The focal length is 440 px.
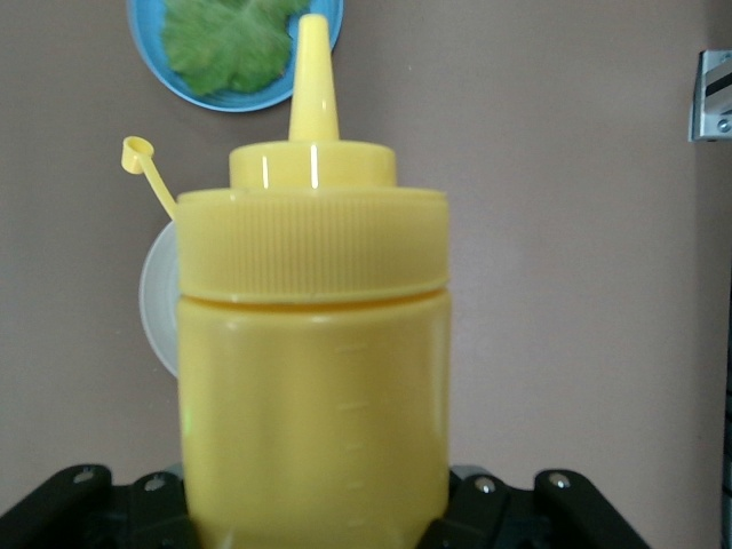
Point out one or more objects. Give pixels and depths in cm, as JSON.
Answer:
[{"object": "yellow bottle", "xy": [315, 366], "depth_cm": 7.6}]

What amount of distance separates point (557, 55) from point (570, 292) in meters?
0.226

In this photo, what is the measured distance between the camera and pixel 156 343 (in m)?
0.423

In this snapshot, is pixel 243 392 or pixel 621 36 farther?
pixel 621 36

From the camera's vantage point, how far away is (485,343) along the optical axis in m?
0.432

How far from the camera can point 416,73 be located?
42.3cm

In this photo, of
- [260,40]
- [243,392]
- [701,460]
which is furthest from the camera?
[701,460]

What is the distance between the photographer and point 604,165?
16.52 inches

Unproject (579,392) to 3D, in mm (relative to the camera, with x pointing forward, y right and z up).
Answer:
(430, 206, -114)

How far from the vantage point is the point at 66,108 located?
1.438ft

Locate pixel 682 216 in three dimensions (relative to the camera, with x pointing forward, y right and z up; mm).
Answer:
(419, 300, 57)

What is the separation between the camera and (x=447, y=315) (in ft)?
1.308

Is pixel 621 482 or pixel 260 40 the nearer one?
pixel 260 40

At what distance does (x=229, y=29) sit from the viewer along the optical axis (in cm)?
39.3

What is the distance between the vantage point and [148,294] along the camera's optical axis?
424mm

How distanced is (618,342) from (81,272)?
0.538 metres

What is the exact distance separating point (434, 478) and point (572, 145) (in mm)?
408

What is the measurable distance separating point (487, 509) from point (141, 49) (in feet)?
1.544
